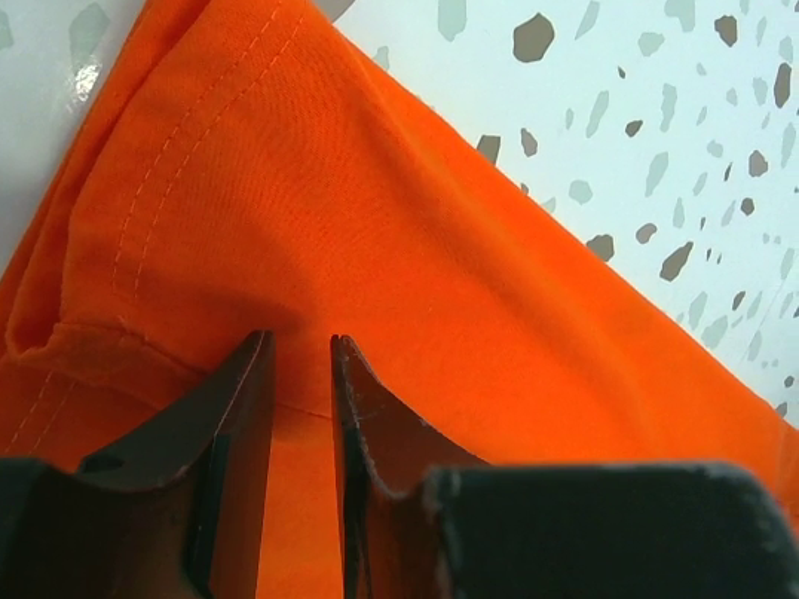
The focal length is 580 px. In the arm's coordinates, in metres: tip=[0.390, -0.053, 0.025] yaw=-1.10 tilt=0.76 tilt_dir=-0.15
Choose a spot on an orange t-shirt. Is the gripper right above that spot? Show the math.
Orange t-shirt: pixel (253, 180)
Where the gripper would land: (286, 332)
Error right in the picture ≈ -0.009 m
Error up in the picture ≈ 0.042 m
Picture right, in the arm's axes = (cos(yaw), sin(yaw)) = (cos(-1.10), sin(-1.10)) = (0.454, -0.891)
Picture up, in the arm's axes = (-sin(yaw), cos(yaw)) = (0.891, 0.454)
Move = error right × picture right + error up × picture up = -0.009 × (0.454, -0.891) + 0.042 × (0.891, 0.454) = (0.033, 0.027) m
New position = tip + move = (0.390, -0.053) + (0.033, 0.027) = (0.423, -0.026) m
Length of the move = √(0.033² + 0.027²) = 0.043 m
Lined up (within 0.02 m)? 0.043 ≥ 0.02, so no
